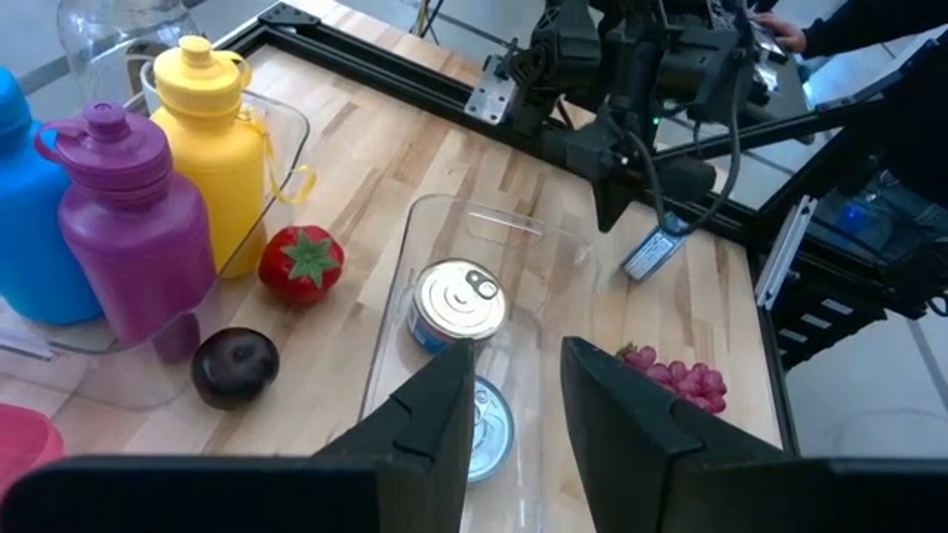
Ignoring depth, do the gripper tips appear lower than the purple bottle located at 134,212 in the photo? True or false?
True.

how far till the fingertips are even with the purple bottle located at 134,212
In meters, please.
About 0.158 m.

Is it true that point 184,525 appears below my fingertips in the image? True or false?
True.

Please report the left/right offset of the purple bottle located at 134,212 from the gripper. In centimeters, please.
Best guess: 19.9 cm to the left.

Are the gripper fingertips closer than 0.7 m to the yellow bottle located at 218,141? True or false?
true

